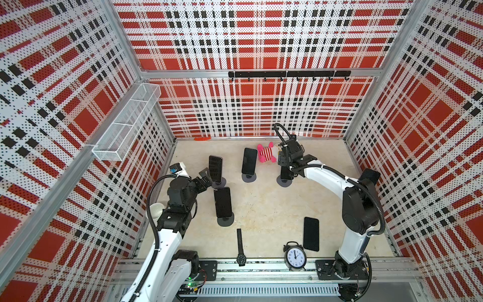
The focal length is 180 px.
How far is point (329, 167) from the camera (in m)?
0.591
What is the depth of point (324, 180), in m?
0.586
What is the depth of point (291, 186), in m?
1.008
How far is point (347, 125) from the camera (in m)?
1.202
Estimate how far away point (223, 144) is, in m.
1.205
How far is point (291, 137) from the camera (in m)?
0.823
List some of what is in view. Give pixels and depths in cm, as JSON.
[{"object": "black phone", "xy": [311, 241], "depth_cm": 81.7}, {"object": "black phone", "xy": [248, 166], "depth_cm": 96.4}, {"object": "grey phone stand", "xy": [284, 183], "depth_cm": 101.8}, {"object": "grey phone stand", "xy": [222, 221], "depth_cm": 88.3}, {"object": "black phone", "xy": [215, 162], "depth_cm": 92.4}, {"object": "grey phone stand", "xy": [246, 178], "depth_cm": 103.8}]
